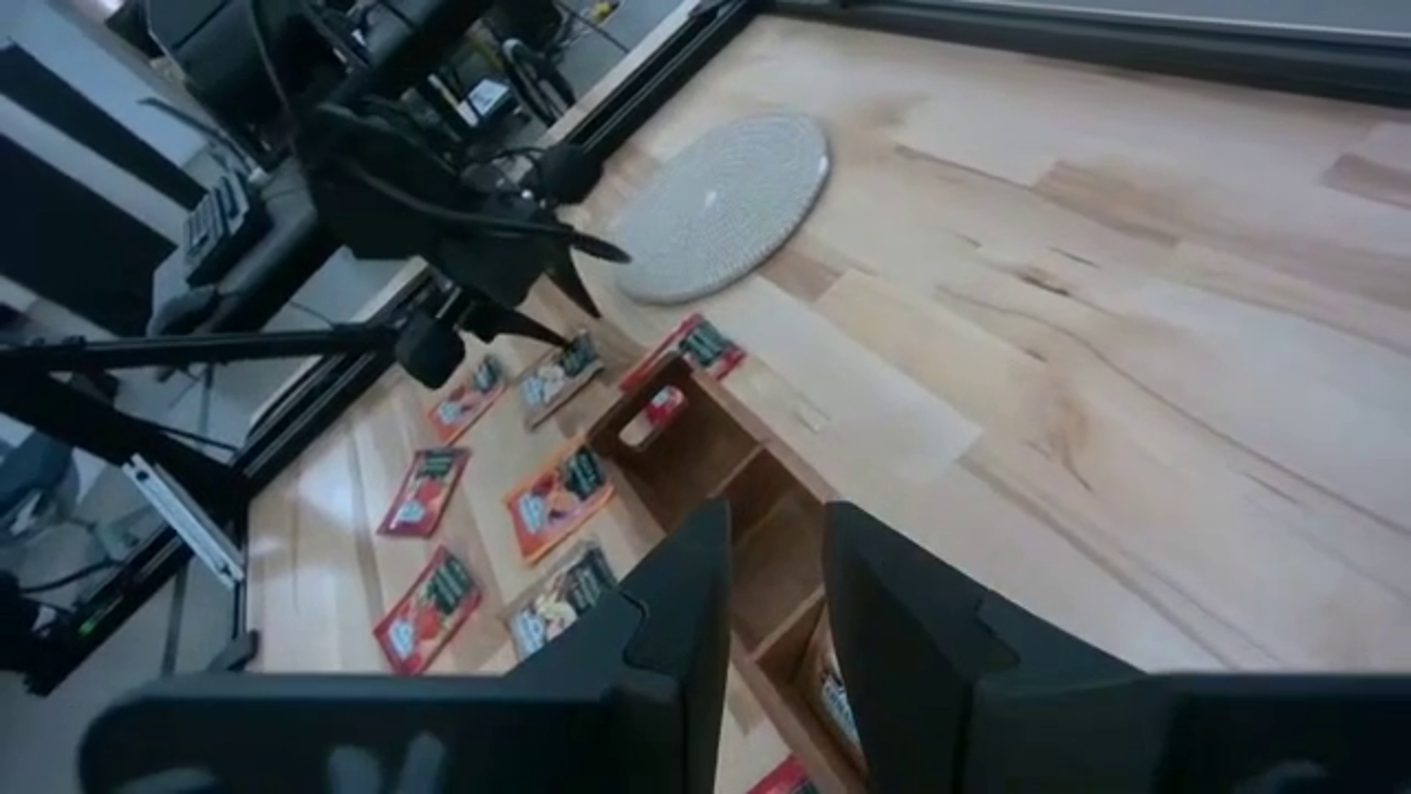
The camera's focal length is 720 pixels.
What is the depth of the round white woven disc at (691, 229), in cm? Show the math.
True size ≈ 19.3 cm
Edges: (619, 286), (821, 130)
Size in the image = √((821 - 619)² + (286 - 130)²) = 255 px
Depth = focal length × true size / size in the image = 720 × 19.3 / 255 = 54.5 cm
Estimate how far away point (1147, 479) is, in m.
0.287
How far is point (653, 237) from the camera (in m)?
0.575
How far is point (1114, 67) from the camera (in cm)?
42.1
